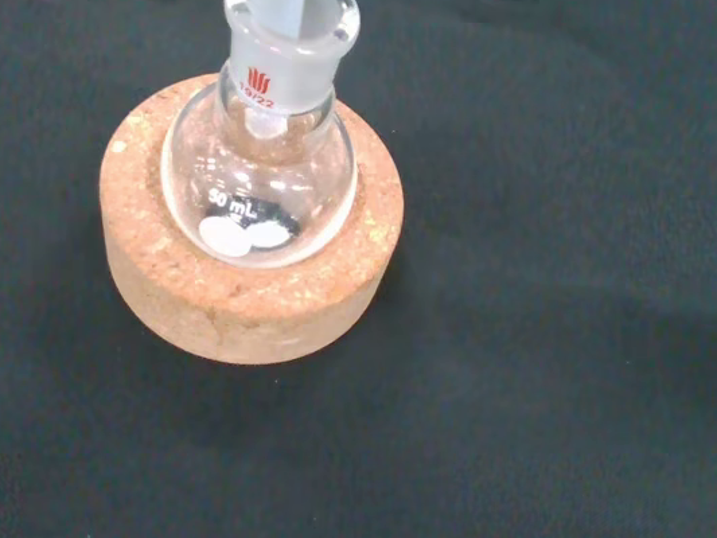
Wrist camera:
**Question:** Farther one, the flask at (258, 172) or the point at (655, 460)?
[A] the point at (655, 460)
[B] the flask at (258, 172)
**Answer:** A

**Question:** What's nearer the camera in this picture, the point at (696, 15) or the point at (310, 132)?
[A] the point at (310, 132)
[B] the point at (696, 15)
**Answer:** A

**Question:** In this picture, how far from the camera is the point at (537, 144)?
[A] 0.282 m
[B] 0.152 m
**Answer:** A

